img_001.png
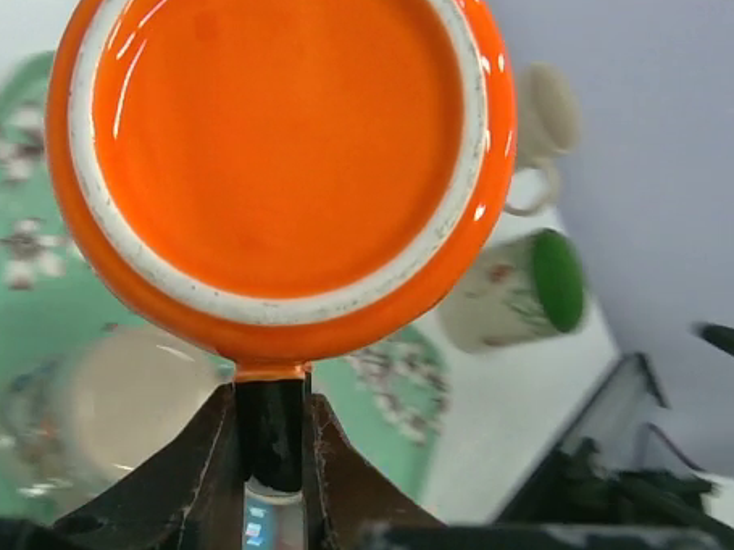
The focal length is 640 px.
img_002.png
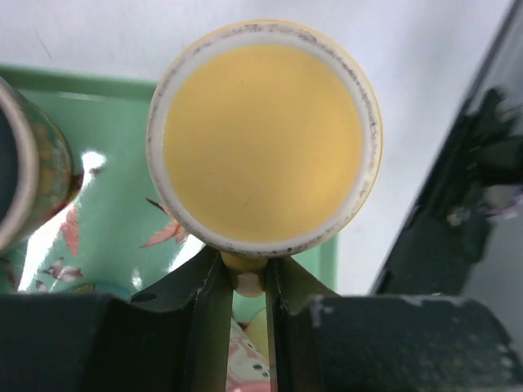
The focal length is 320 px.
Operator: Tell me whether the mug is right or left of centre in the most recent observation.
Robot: Left
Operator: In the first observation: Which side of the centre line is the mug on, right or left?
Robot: Right
